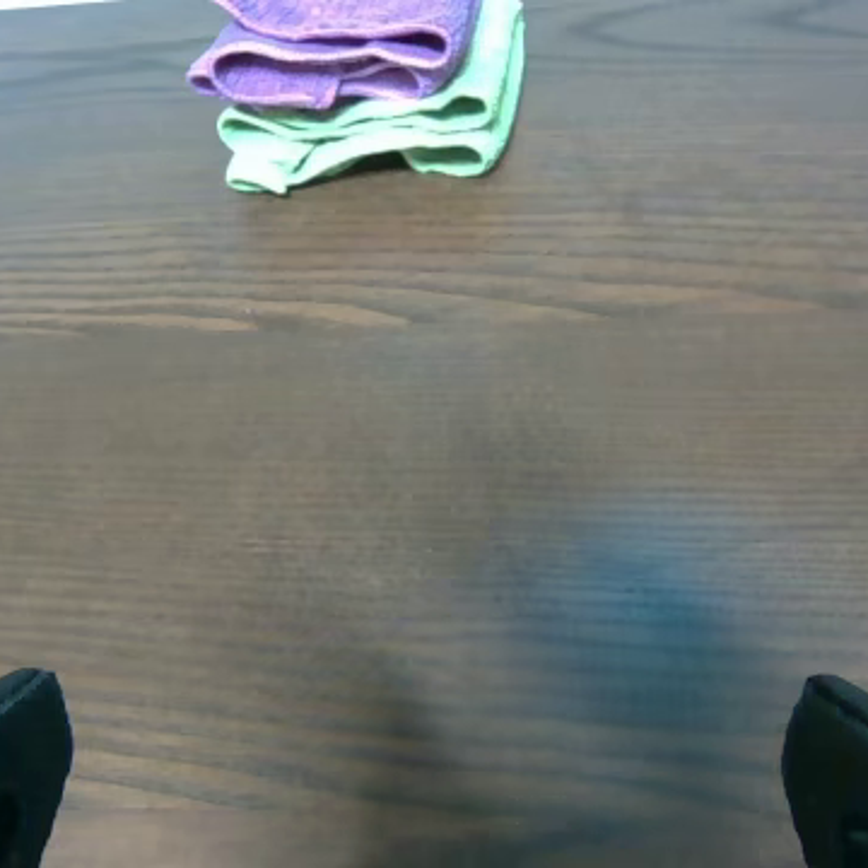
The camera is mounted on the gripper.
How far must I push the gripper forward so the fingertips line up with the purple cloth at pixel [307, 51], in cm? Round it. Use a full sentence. In the pointing direction, the distance still to close between the jaws and the purple cloth at pixel [307, 51] is 31 cm.
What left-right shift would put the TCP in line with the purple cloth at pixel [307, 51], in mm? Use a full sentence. To line the gripper up with the purple cloth at pixel [307, 51], it needs to move 49 mm left.
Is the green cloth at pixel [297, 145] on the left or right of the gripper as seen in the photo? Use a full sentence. Relative to my fingers, the green cloth at pixel [297, 145] is on my left.
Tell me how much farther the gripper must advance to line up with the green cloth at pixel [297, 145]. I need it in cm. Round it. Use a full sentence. The axial distance from the jaws to the green cloth at pixel [297, 145] is 32 cm.
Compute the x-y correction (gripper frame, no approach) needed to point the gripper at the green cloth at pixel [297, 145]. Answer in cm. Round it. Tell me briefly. Shift 6 cm left and 3 cm up.
